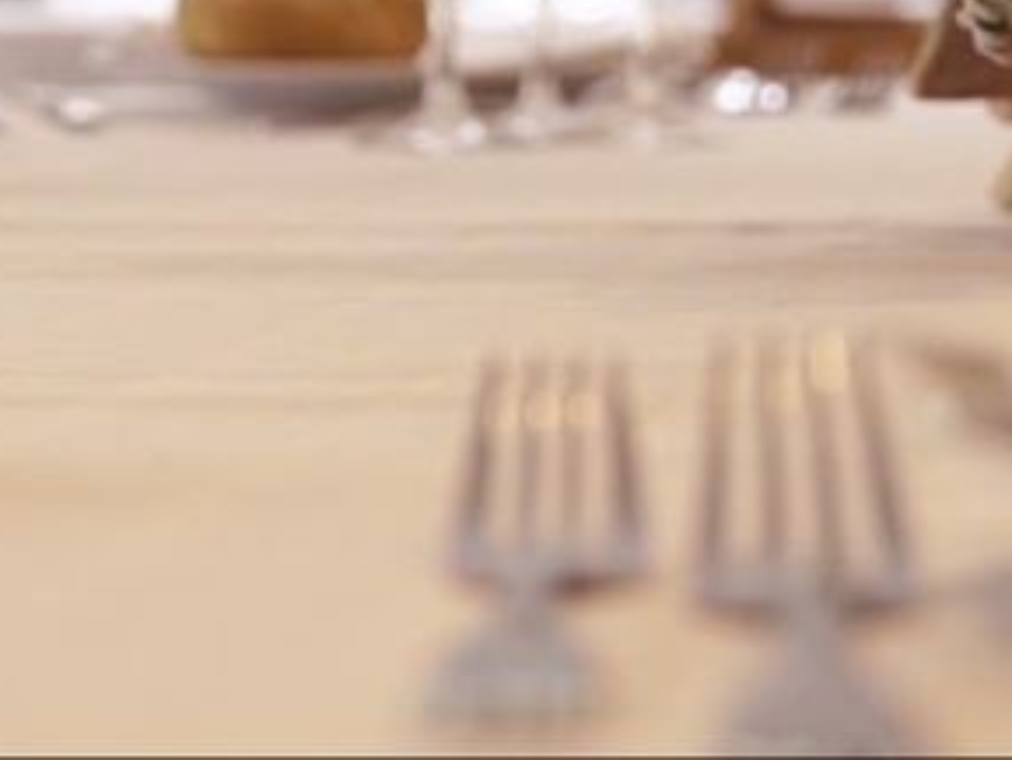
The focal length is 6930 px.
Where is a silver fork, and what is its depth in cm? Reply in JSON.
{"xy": [541, 537], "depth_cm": 106.5}
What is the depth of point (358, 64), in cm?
224.9
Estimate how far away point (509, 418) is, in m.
1.133
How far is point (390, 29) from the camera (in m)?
2.292
